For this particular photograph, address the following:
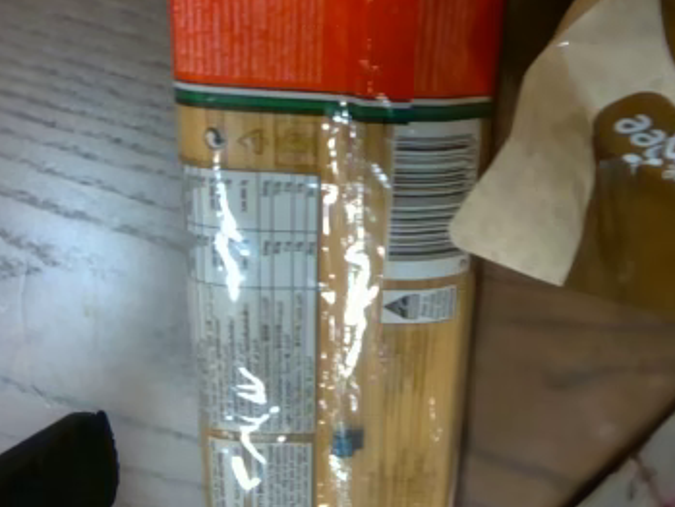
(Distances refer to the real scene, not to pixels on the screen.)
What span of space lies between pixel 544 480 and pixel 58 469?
202mm

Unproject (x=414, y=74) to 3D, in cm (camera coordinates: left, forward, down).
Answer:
(-1.9, 15.3, -4.4)

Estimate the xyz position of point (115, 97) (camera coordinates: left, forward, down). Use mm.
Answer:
(64, 189, -45)

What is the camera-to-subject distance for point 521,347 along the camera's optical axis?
21.8 cm

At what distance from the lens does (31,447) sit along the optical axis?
8.5 centimetres

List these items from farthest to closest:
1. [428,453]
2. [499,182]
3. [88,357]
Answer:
[88,357], [428,453], [499,182]

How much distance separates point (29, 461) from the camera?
0.272ft

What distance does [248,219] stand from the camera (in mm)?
168

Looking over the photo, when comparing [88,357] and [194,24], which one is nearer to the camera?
[194,24]

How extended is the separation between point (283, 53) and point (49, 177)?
0.090 metres

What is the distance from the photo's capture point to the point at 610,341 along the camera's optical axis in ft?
0.709

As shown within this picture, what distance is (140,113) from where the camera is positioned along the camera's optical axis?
0.191 metres

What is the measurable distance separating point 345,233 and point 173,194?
0.063 metres

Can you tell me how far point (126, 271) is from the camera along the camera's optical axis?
8.29 inches

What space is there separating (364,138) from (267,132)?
0.024 m

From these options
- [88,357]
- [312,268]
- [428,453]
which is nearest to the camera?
[312,268]

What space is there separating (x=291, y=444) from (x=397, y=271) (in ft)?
0.209

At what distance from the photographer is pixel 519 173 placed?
146 millimetres

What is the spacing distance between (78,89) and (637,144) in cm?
16.6

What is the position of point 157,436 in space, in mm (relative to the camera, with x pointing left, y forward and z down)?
(64, 236, 66)

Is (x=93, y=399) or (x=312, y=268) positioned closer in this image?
(x=312, y=268)

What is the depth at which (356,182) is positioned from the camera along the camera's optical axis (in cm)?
16.3

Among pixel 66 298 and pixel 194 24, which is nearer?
pixel 194 24
